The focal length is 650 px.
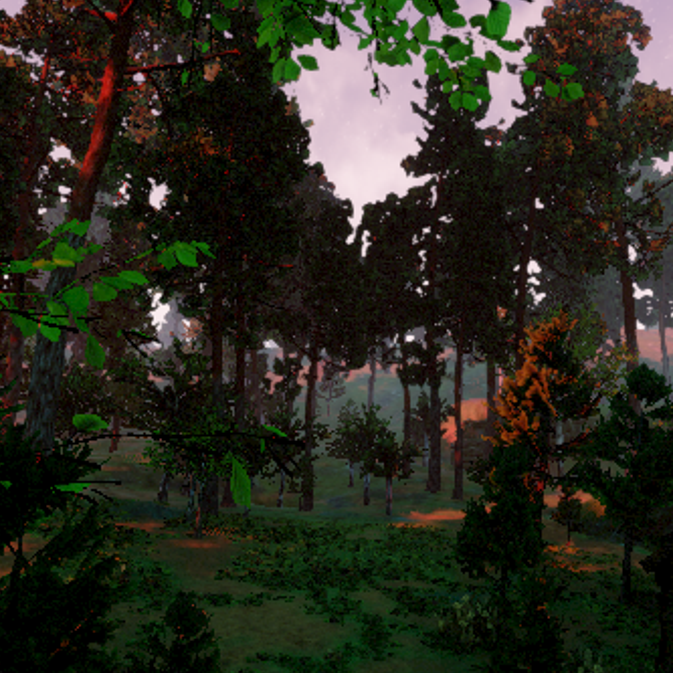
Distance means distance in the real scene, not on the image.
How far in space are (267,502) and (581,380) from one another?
35242 millimetres

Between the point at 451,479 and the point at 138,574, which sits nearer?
the point at 138,574

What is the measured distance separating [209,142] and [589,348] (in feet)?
122

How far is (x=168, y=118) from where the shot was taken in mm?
43578

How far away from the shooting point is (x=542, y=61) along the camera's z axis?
54.7 meters

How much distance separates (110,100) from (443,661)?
3249cm

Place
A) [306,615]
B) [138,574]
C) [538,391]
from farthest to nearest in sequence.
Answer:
1. [538,391]
2. [138,574]
3. [306,615]

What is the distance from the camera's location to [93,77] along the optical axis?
5718 centimetres

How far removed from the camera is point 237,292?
42473 millimetres

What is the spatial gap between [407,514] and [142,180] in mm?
26096

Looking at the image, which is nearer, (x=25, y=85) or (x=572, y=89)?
(x=572, y=89)

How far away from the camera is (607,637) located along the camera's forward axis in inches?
810

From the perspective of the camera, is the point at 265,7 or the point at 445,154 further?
the point at 445,154

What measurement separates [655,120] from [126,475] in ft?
178

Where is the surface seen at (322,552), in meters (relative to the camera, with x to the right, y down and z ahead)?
(-0.51, 9.76, 29.21)

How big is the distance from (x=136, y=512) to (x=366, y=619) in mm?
14720

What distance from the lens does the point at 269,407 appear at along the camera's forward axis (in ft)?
239

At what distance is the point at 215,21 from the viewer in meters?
8.02

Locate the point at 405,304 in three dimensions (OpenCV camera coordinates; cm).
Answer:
(624, -279, 5629)

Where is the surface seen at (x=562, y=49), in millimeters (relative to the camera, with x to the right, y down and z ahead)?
(19666, -24679, 54349)

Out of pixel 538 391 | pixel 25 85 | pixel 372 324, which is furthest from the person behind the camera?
pixel 372 324

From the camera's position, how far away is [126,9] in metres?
36.3

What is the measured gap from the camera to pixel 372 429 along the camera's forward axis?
49.7m
